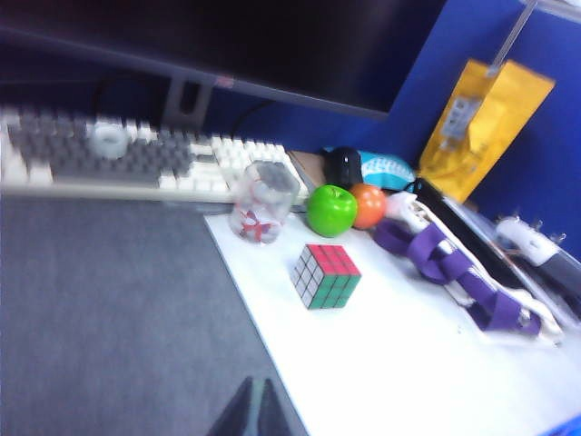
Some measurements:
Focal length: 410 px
Q: How far must the arm move sideways so the gripper is aligned with the grey sleeve at column 101, row 318, in centimetres? Roughly is fine.
A: Roughly 17 cm to the left for the grey sleeve at column 101, row 318.
Q: Estimate how far from the lens the grey sleeve at column 101, row 318 is. I need it in centimetres. Roughly is fine.
A: It's about 36 cm away.
